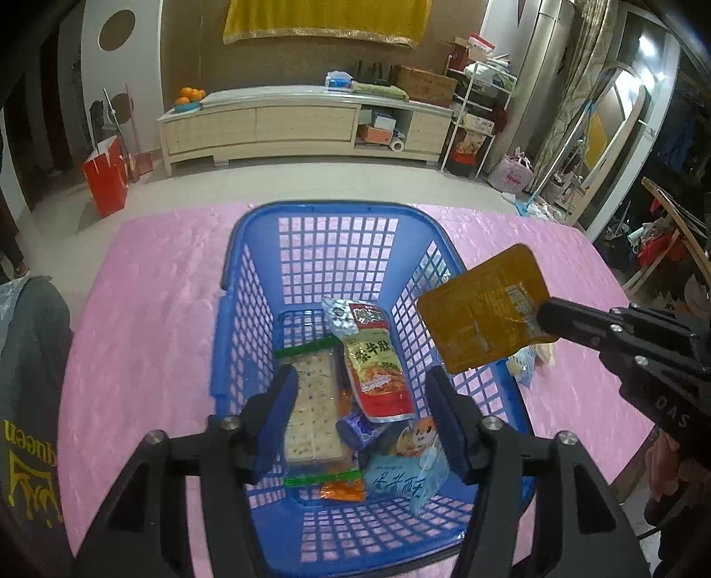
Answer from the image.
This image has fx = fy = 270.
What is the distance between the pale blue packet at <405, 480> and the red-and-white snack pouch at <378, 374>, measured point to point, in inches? 3.9
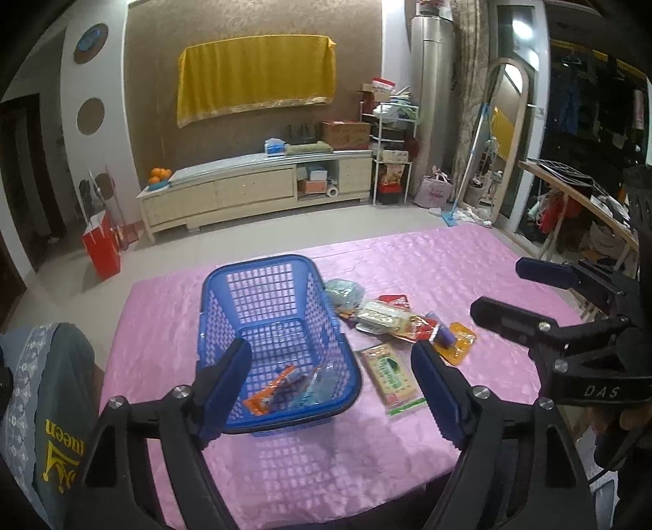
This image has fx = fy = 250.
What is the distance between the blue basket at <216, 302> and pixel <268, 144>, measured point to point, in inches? 58.4
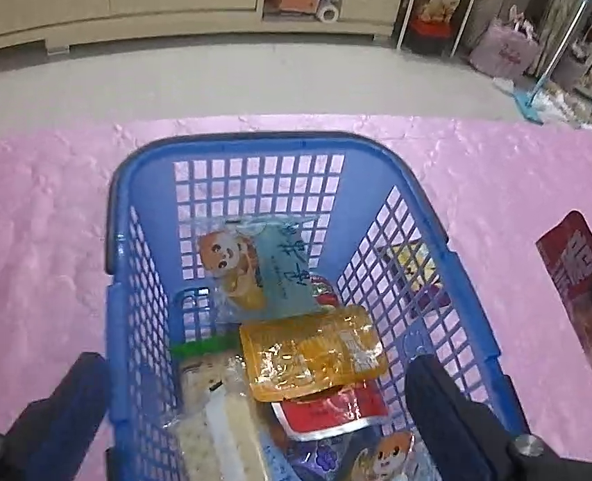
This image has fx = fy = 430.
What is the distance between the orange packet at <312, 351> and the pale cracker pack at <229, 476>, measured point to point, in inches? 4.2
